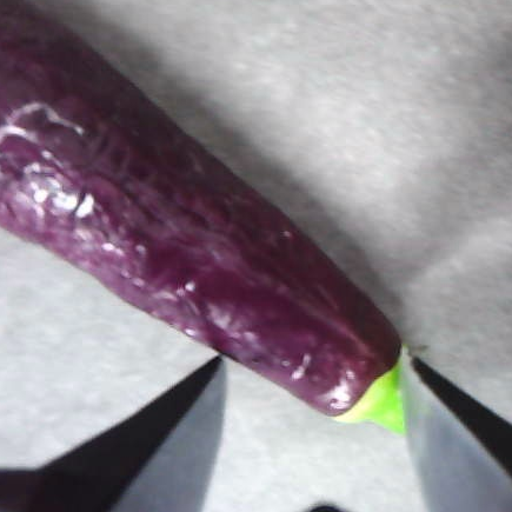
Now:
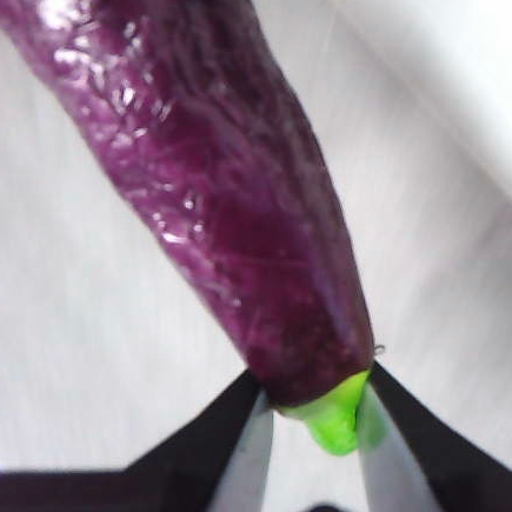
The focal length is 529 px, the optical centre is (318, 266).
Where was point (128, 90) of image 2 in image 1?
moved
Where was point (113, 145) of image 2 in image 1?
moved
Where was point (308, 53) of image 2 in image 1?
out of view
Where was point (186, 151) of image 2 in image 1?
moved
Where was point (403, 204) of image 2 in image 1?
[413, 49]
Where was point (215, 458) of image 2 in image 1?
on the gripper
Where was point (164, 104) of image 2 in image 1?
moved
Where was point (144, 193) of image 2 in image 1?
moved
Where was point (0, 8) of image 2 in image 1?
moved
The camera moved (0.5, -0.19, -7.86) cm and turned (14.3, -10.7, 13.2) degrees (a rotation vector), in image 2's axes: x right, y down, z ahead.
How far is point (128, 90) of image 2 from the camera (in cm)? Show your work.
In image 1: it moved, so can't triangulate
Estimated depth ≈ 8.1 cm
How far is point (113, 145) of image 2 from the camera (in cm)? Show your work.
In image 1: it moved, so can't triangulate
Estimated depth ≈ 8.5 cm
